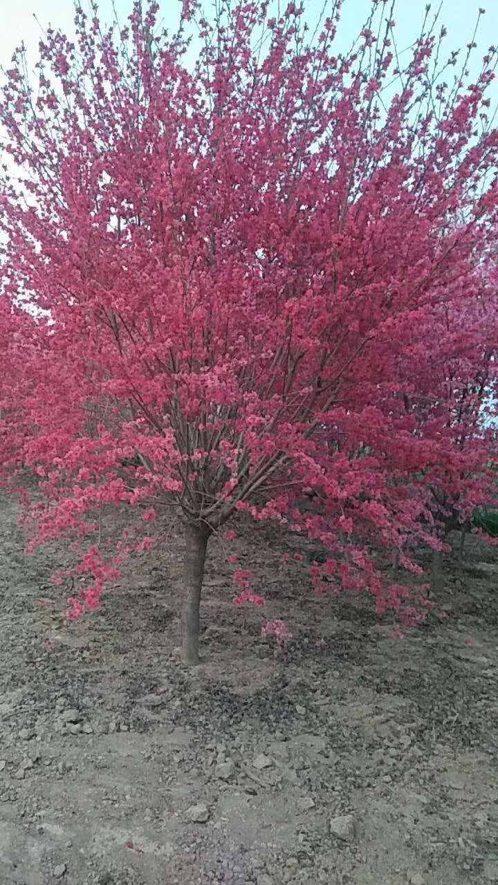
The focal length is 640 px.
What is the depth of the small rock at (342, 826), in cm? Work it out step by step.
Opposite edges: (347, 814), (347, 842)
Physical size ≈ 12.0 cm
Size in pixels = 842 - 814 = 28 px
Depth = focal length · physical size / size in pixels = 640 · 12.0 / 28 = 274.3 cm
